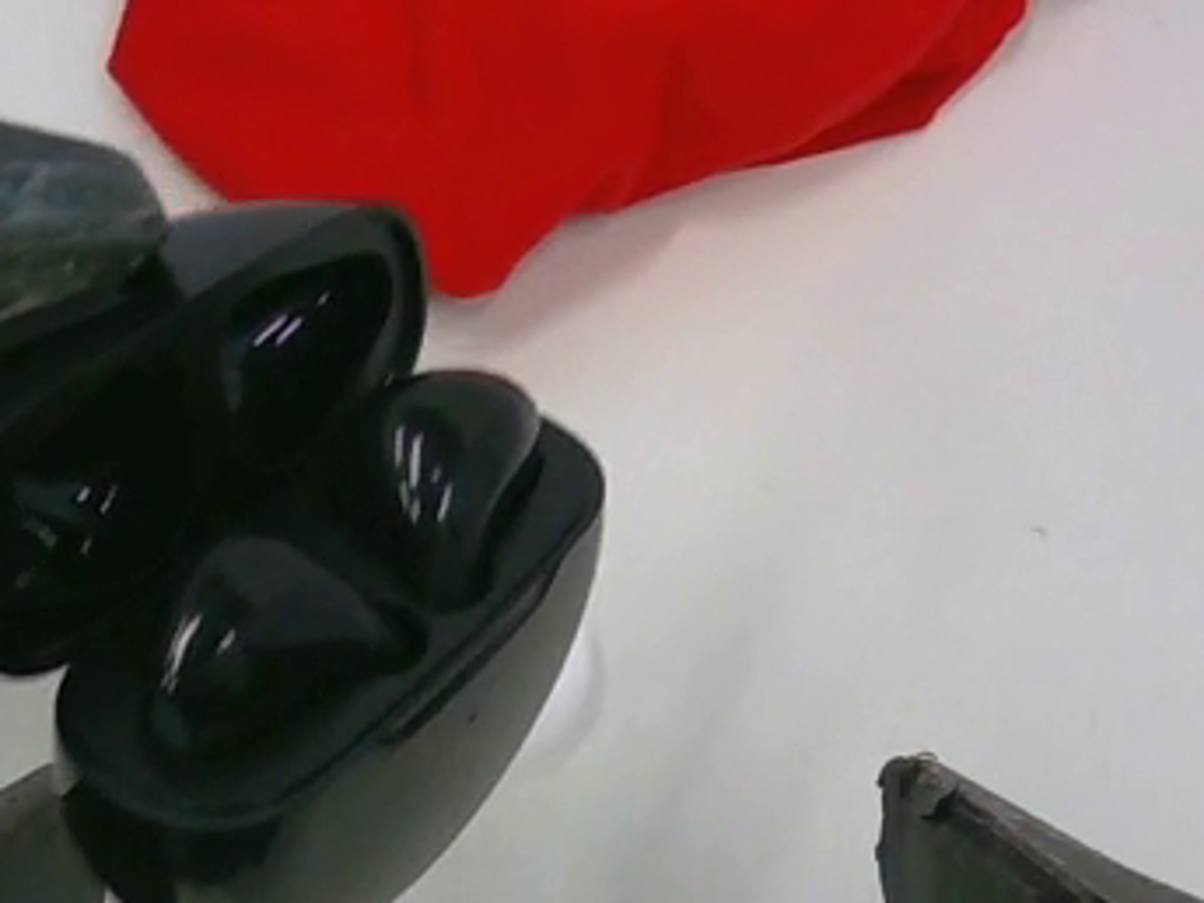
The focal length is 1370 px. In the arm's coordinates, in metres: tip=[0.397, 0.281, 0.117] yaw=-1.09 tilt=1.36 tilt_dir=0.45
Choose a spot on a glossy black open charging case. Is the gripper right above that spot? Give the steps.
Glossy black open charging case: at (306, 705)
Where the gripper would land: (490, 785)
Offset right in the image ≈ -0.020 m
Offset up in the image ≈ -0.017 m, ignoring height (the point only appears above the landing spot because of the viewpoint)
Image right, in the arm's axes = (cos(yaw), sin(yaw)) = (cos(-1.09), sin(-1.09)) = (0.462, -0.887)
Image up, in the arm's axes = (-sin(yaw), cos(yaw)) = (0.887, 0.462)
Move = offset right × image right + offset up × image up = -0.020 × (0.462, -0.887) + (-0.017) × (0.887, 0.462) = (-0.024, 0.010) m
Target = tip + move = (0.397, 0.281) + (-0.024, 0.010) = (0.373, 0.291) m
Length of the move = √((-0.024)² + 0.010²) = 0.026 m
Lined up (within 0.02 m)? 0.026 ≥ 0.02, so no
